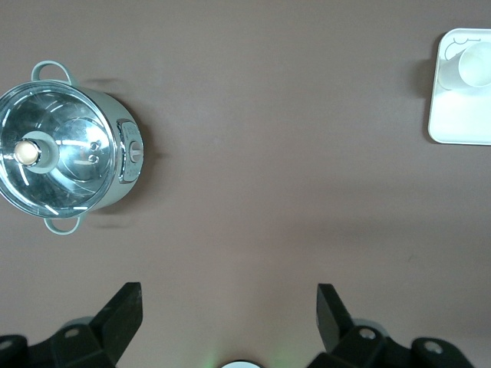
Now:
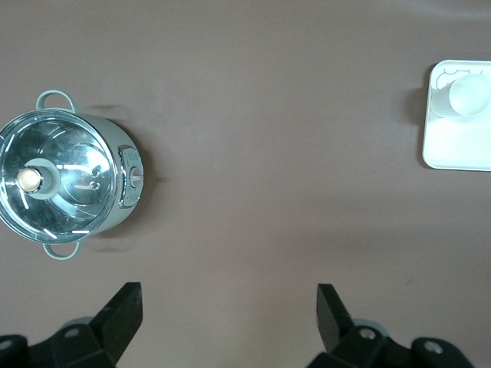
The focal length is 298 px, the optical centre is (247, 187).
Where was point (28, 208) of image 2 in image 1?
[27, 182]
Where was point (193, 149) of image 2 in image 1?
[194, 124]
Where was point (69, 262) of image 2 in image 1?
[70, 237]
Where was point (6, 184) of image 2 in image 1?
[4, 158]
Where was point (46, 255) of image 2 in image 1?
[47, 230]
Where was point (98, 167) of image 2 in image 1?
[97, 141]
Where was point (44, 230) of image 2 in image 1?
[44, 205]
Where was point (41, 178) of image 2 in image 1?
[38, 151]
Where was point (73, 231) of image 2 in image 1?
[73, 207]
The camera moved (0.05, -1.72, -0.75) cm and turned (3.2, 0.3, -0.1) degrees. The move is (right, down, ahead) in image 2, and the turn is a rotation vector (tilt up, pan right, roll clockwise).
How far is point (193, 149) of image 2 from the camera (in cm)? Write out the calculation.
In image 1: (194, 124)
Lens distortion: small
With the camera's turn undone = (194, 124) rotated by (-3.2, -0.3, 0.1) degrees = (193, 141)
Shift in y = 141 − 149 = -8 px, too small to triangulate
Depth by eye ≈ 64.9 cm
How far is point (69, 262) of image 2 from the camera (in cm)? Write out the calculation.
In image 1: (70, 237)
Lens distortion: small
With the camera's turn undone = (70, 237) rotated by (-3.2, -0.3, 0.1) degrees = (66, 254)
Shift in y = 254 − 262 = -8 px, too small to triangulate
Depth by eye ≈ 68.3 cm
